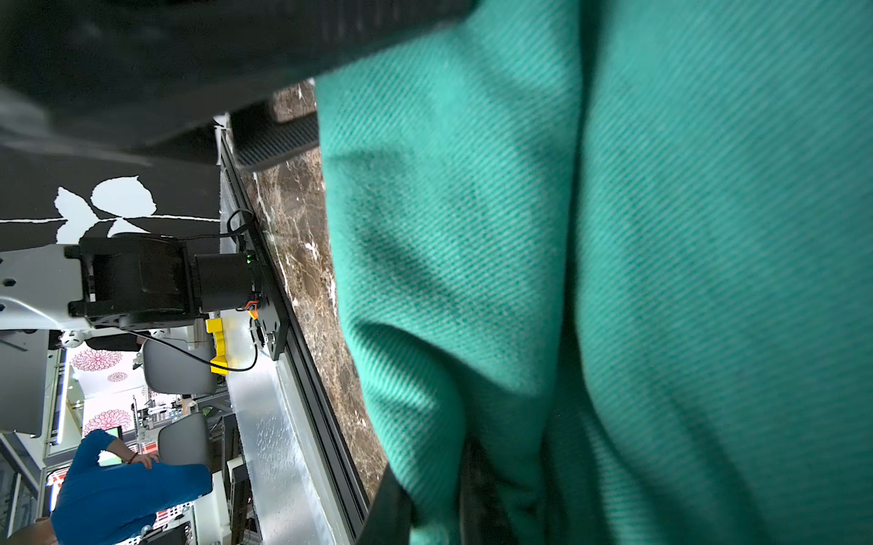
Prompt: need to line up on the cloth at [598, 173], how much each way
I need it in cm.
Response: Roughly 3.2 centimeters right and 7.8 centimeters up.

